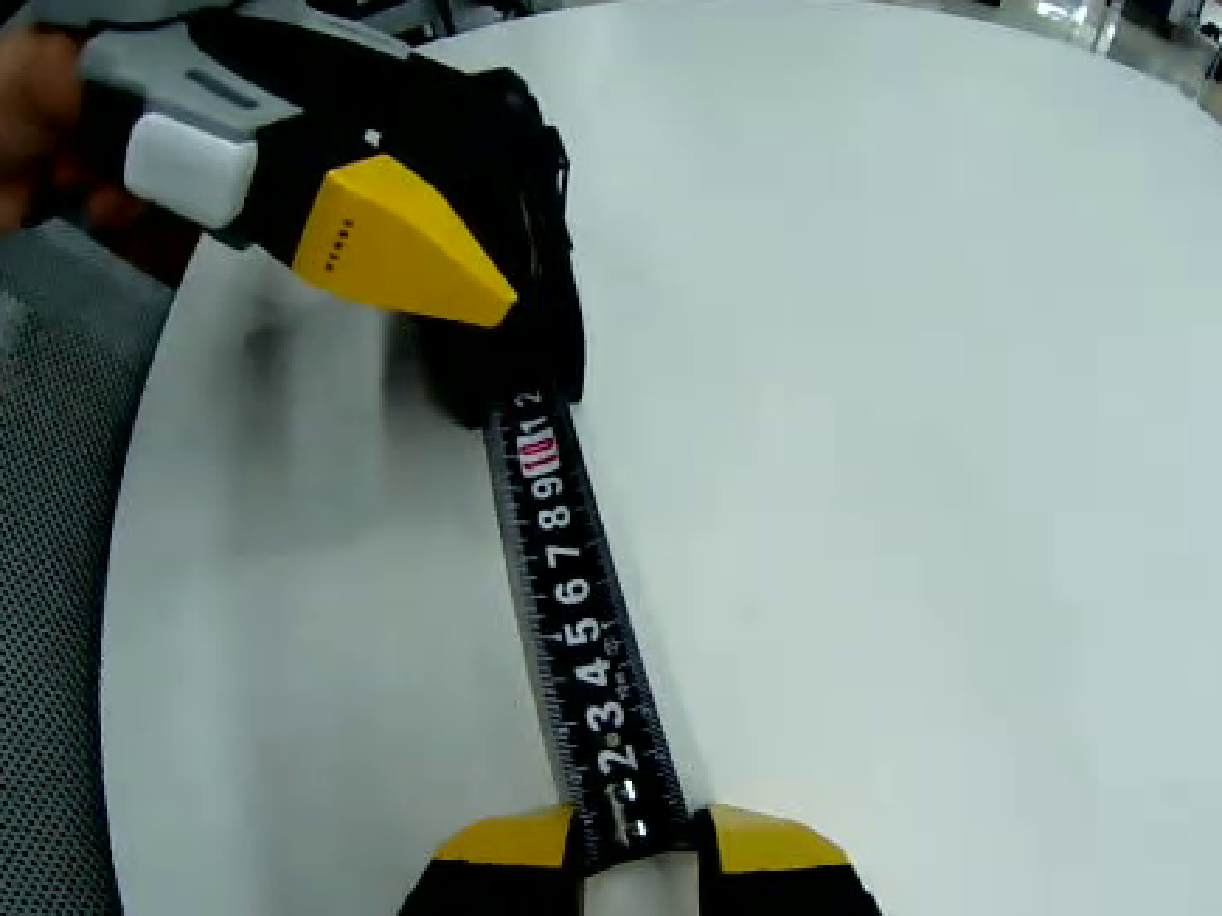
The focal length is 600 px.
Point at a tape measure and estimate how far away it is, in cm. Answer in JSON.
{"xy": [599, 723], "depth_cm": 12.3}
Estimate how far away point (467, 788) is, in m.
0.132
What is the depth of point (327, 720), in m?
0.140
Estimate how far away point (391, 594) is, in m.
0.154
